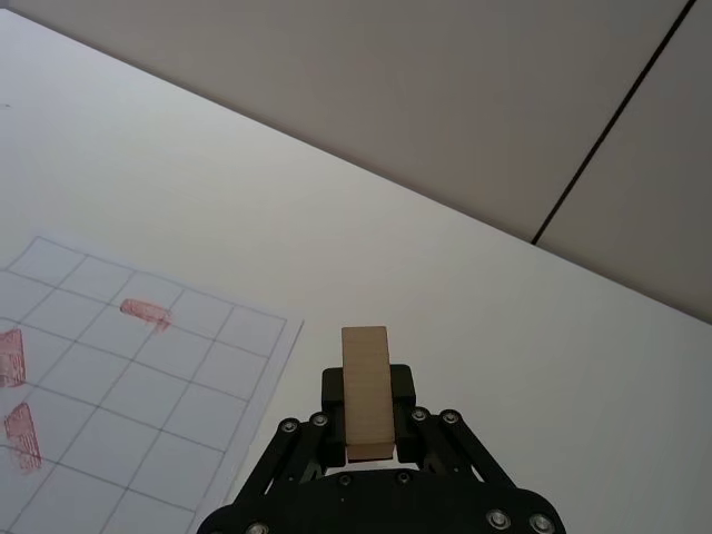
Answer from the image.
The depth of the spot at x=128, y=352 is 278 millimetres.
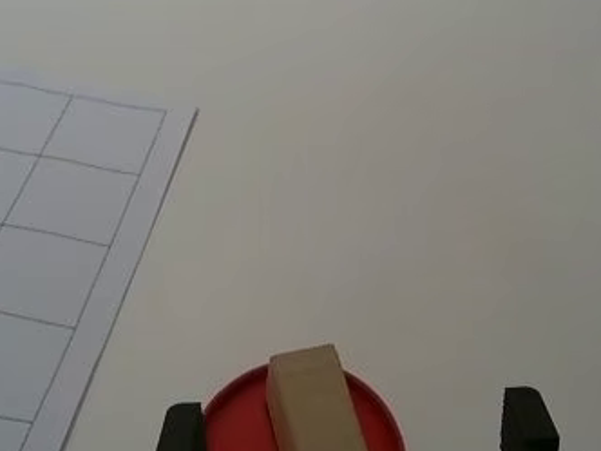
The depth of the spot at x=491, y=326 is 252 millimetres.
